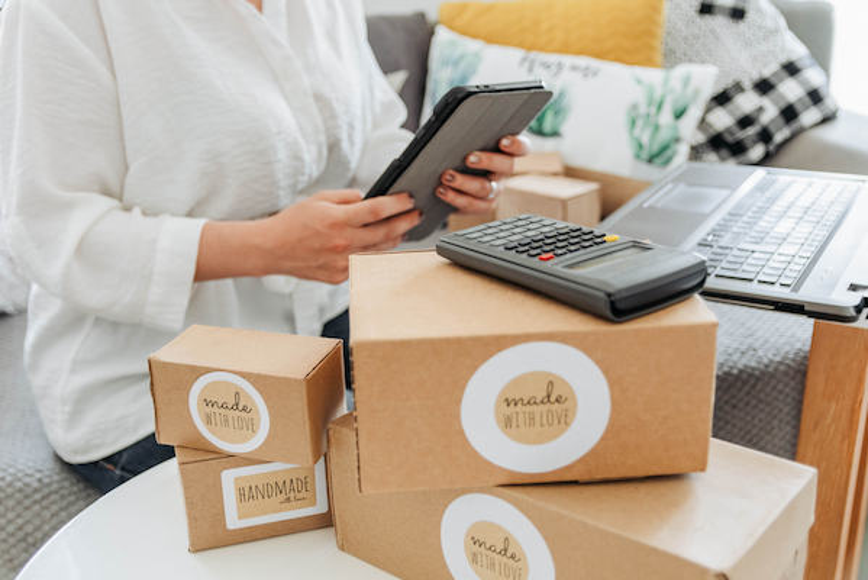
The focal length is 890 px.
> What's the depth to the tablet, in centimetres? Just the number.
76
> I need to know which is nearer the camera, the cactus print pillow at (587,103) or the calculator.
calculator
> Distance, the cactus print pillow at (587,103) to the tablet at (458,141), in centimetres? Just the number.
53
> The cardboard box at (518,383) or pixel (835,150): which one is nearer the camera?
cardboard box at (518,383)
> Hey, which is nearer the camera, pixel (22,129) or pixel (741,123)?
pixel (22,129)
